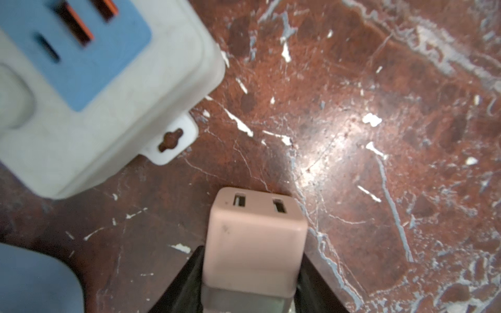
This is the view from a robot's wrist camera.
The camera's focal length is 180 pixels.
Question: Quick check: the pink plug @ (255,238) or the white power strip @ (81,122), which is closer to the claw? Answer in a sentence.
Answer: The pink plug is closer.

